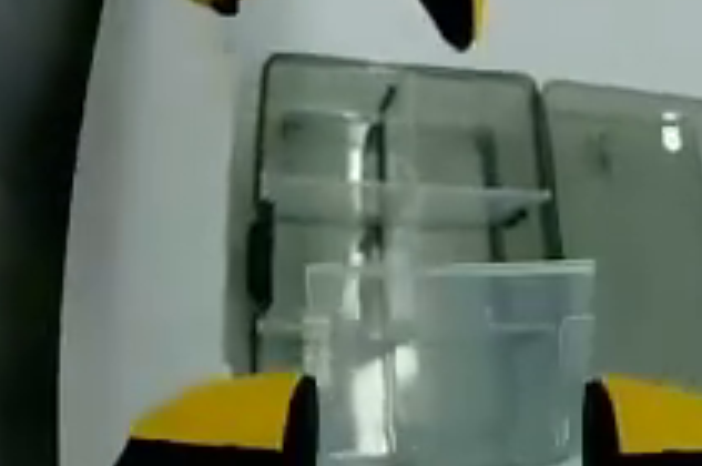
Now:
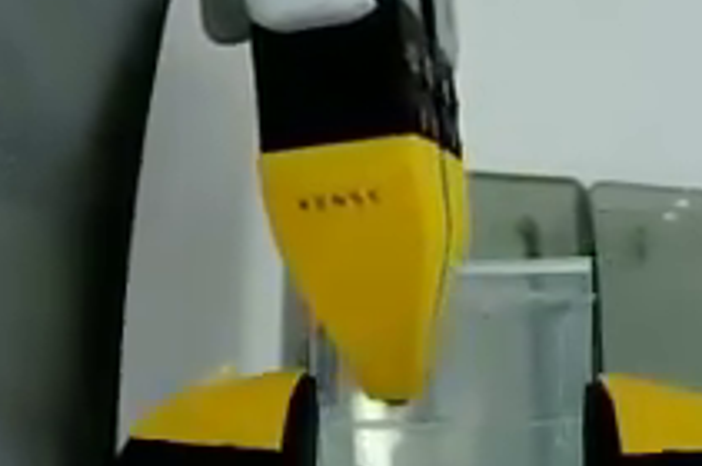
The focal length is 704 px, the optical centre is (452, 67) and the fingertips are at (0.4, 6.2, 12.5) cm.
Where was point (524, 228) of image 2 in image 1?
[478, 136]
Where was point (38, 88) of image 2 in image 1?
out of view
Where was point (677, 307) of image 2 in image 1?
[643, 216]
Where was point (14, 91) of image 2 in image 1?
out of view
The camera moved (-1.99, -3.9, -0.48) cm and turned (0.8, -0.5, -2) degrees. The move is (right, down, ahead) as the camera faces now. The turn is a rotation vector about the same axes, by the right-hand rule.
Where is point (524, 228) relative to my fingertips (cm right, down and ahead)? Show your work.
In image 1: (478, 136)
Lens distortion: small
Corrected for the turn = (478, 136) rotated by (-0.8, 0.5, 2) degrees = (482, 147)
Shift in y = 147 - 228 = -81 px
Pixels from centre = 147 - 67 = 80 px
Depth = (focal length * move down - pixels from centre * move ahead) / shift = (704 * (-3.9) - 80 * (-0.48)) / (-81) = (-2745.6 - (-38.4)) / (-81) = -2707.2 / (-81) = 33.4 cm
Right of the camera ~ 3.5 cm
Down from the camera ~ 7.8 cm
Offset = (right, down, depth) - fingertips = (3.5, 7.8, 33.4) - (0.4, 6.2, 12.5) = (3.1, 1.6, 20.9) cm
Would closing now pinch that exact spot? no
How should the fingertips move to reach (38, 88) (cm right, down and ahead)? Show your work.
In image 1: out of view, so can't triangulate
Depth ~ 25.7 cm
Right of the camera ~ -17.3 cm
Down from the camera ~ 0.9 cm
Offset = (right, down, depth) - fingertips = (-17.3, 0.9, 25.7) - (0.4, 6.2, 12.5) = (-17.7, -5.3, 13.2) cm
Would closing now pinch that exact spot? no
